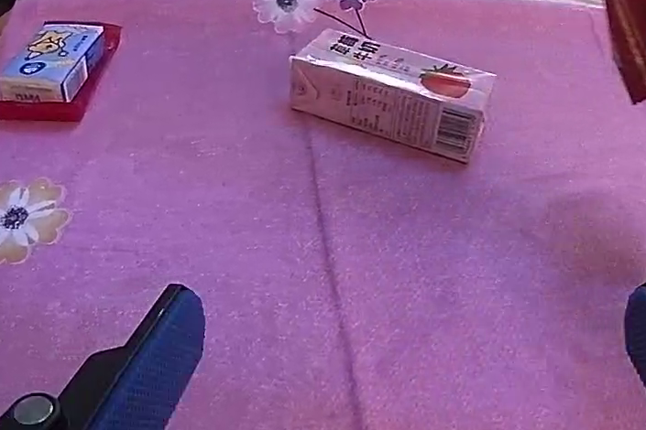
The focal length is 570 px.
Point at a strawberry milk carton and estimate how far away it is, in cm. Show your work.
Location: (414, 99)
Endpoints: (290, 63), (484, 120)
Size in pixels = √((484 − 290)² + (120 − 63)²) = 202 px
Actual size ≈ 12.3 cm
Depth = focal length × actual size ÷ size in pixels = 570 × 12.3 ÷ 202 = 34.7 cm
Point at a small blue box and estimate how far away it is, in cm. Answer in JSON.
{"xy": [63, 53], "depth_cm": 32.5}
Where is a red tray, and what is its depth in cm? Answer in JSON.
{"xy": [12, 112], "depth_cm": 30.5}
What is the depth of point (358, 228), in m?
0.288
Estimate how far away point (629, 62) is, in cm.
23.6
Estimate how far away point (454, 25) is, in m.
0.460
